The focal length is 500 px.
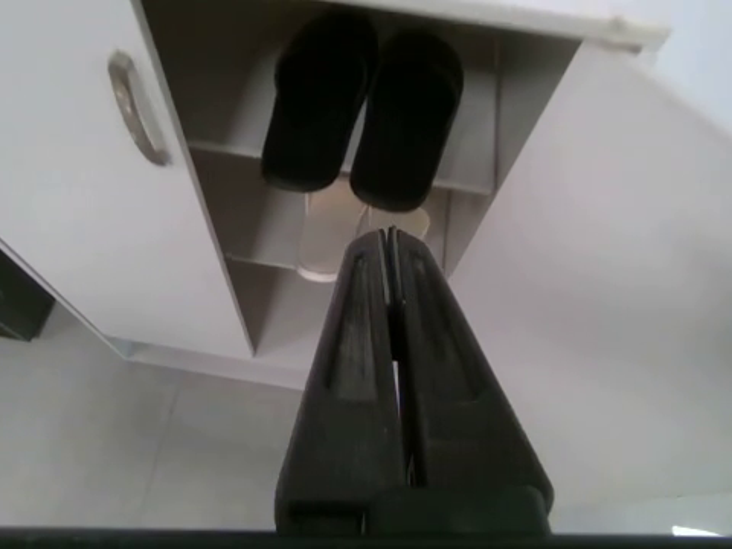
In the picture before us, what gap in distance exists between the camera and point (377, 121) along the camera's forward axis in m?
0.438

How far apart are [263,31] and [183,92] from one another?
0.115m

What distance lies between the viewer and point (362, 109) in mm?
484

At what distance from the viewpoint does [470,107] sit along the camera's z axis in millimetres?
496

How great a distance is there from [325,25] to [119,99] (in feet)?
0.755

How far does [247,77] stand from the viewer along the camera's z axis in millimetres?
495

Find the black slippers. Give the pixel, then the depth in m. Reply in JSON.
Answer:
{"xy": [403, 128], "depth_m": 0.435}

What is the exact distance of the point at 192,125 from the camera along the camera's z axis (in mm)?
462

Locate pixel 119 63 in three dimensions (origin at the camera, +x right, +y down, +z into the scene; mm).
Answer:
(-155, -133, 308)

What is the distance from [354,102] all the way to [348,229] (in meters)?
0.226

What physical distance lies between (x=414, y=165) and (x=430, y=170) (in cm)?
1.5

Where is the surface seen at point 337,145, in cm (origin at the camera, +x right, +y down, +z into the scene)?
(-2.5, -11.3, 43.8)

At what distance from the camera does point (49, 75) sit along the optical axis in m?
0.340

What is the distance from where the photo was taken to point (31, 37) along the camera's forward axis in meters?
0.312

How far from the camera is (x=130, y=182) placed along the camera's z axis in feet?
1.453
